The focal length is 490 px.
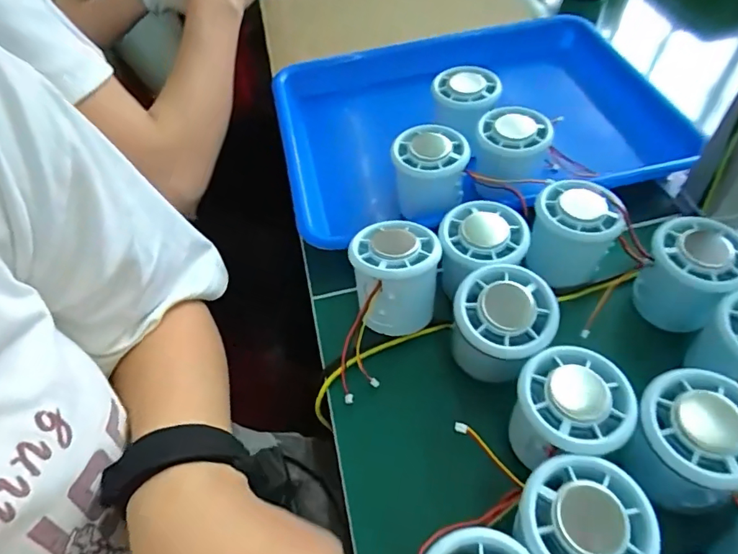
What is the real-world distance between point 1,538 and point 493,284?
24.5cm

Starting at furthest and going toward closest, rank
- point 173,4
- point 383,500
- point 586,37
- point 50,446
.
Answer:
point 173,4, point 586,37, point 383,500, point 50,446

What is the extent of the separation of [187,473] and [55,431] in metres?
0.058

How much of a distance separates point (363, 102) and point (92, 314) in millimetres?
355

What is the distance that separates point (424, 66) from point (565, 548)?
0.440 meters

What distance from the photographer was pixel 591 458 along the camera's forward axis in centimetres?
22.4

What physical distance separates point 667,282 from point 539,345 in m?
0.103

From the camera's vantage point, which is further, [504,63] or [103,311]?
[504,63]

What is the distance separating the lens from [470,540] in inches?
8.25

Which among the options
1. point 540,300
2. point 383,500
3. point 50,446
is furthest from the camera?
point 383,500

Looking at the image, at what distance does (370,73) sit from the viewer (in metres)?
0.500

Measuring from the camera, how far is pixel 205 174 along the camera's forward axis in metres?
0.435

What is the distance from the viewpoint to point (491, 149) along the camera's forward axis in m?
0.353

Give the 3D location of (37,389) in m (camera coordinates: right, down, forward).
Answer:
(-0.140, 0.047, 0.217)

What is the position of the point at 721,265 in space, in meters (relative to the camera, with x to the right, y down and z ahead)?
(0.209, -0.007, 0.280)

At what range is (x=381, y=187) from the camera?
0.590 metres

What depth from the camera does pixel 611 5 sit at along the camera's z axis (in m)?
1.106

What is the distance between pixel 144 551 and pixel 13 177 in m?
0.165

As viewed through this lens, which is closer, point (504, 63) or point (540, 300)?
point (540, 300)

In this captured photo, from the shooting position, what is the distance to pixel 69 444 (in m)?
0.224

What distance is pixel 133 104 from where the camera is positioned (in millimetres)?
397

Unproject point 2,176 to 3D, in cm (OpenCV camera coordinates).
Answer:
(-15.0, -4.1, 21.1)

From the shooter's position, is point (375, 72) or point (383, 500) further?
point (375, 72)
